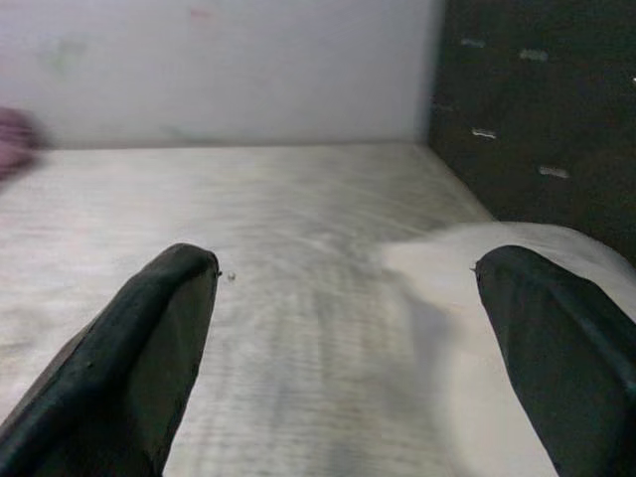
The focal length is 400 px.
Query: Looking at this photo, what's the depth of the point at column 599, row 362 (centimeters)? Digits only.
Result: 6.4
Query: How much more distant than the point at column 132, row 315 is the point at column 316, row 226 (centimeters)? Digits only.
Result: 79.1
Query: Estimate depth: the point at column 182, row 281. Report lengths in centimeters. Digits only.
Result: 7.9
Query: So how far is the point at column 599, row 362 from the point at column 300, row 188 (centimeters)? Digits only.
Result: 95.9
